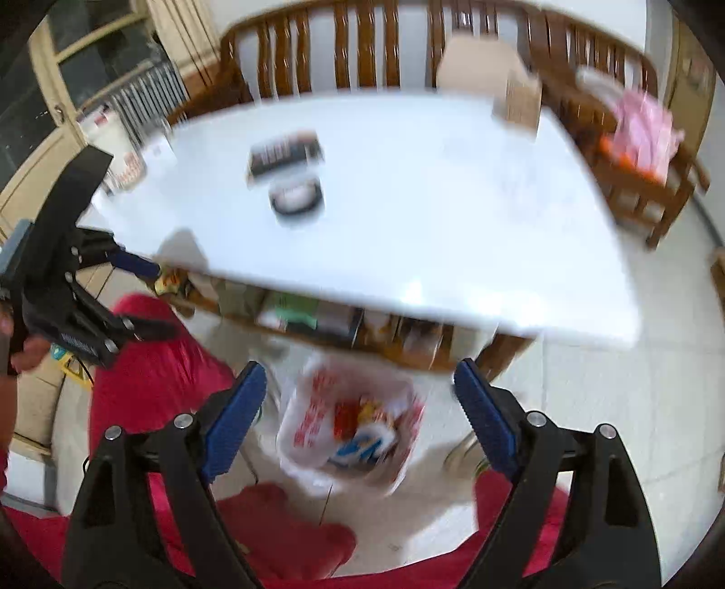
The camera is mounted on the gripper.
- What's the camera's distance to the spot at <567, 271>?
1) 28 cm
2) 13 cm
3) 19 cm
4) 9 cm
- 3) 19 cm
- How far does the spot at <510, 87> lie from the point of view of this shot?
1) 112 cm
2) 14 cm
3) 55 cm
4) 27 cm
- 4) 27 cm
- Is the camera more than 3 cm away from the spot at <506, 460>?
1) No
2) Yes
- 2) Yes
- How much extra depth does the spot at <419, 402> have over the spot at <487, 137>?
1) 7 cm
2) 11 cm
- 2) 11 cm
